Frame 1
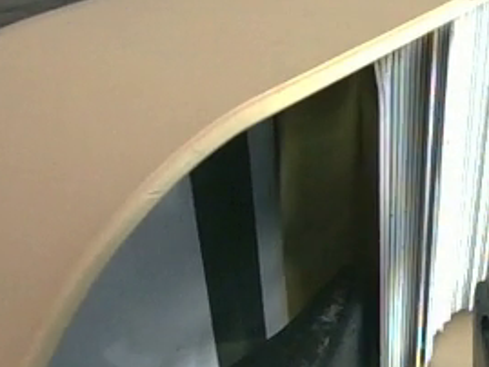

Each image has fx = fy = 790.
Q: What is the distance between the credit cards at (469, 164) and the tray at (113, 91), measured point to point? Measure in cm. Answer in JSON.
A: {"result_cm": 9.0}
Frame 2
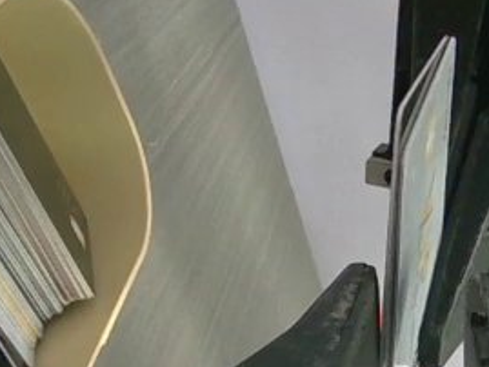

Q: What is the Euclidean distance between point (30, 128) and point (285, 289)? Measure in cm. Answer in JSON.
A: {"result_cm": 37.5}
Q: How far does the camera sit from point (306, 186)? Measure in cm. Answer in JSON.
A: {"result_cm": 72.0}
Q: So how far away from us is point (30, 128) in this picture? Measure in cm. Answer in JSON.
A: {"result_cm": 28.0}
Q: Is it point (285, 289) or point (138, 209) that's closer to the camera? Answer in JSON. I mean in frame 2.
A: {"result": "point (138, 209)"}
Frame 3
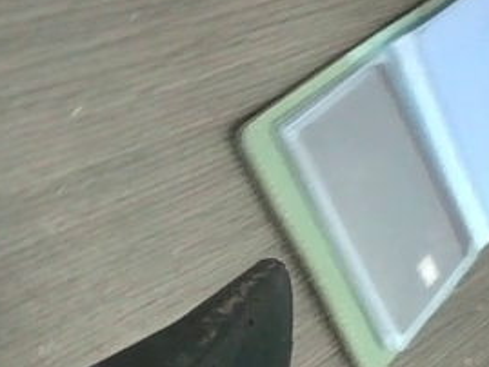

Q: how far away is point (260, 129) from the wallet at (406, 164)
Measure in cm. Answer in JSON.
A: {"result_cm": 6.4}
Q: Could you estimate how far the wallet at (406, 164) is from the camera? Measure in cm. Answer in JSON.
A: {"result_cm": 28.7}
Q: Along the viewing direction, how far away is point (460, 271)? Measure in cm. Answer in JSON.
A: {"result_cm": 30.4}
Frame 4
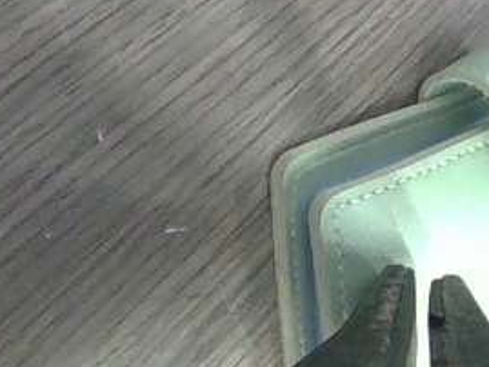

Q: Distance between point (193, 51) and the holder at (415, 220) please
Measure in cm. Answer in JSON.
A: {"result_cm": 5.5}
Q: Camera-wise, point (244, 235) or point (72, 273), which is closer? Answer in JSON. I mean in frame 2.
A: {"result": "point (72, 273)"}
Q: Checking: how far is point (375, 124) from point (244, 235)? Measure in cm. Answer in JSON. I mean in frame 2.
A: {"result_cm": 19.2}
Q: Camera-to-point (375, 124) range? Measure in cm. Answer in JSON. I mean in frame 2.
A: {"result_cm": 68.1}
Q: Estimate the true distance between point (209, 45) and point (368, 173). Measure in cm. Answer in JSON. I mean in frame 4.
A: {"result_cm": 4.0}
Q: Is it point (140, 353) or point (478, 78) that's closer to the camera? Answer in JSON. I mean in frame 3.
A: {"result": "point (140, 353)"}
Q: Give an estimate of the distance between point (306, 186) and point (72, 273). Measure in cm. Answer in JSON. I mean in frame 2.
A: {"result_cm": 47.4}
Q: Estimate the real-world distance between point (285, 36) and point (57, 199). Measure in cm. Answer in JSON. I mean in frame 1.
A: {"result_cm": 3.3}
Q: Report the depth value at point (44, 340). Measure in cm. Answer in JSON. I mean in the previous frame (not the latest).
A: {"result_cm": 21.9}
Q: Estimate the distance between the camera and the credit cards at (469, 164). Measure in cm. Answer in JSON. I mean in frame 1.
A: {"result_cm": 15.3}
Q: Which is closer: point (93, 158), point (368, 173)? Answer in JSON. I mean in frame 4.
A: {"result": "point (93, 158)"}
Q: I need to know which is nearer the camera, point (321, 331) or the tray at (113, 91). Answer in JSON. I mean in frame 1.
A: {"result": "tray at (113, 91)"}
